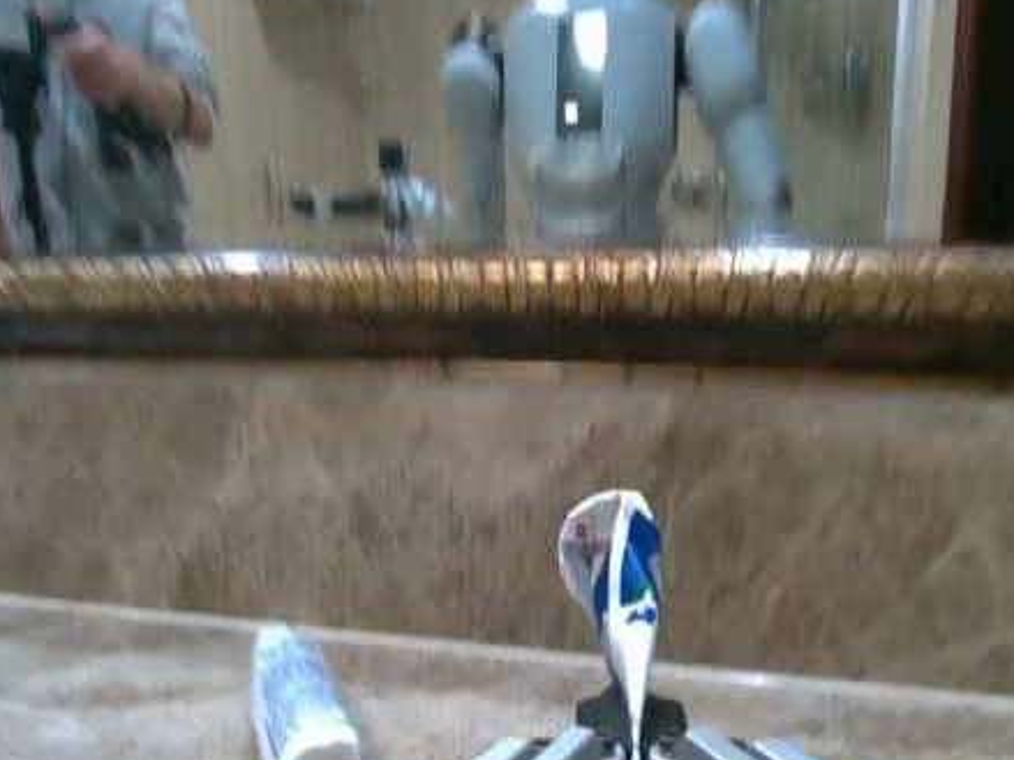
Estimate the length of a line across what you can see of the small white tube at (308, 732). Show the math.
Real size ≈ 3.9 cm
Opposite edges: (257, 745), (349, 722)
Size in pixels = √((349 - 257)² + (745 - 722)²) = 95 px
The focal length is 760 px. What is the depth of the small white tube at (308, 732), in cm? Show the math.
Distance from the camera = focal length × real size / size in pixels = 760 × 3.9 / 95 = 31.2 cm
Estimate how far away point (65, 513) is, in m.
0.493
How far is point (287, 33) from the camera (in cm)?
205.3
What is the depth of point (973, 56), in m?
1.155
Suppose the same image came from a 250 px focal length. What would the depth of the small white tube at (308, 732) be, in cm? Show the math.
Distance from the camera = focal length × real size / size in pixels = 250 × 3.9 / 95 = 10.3 cm
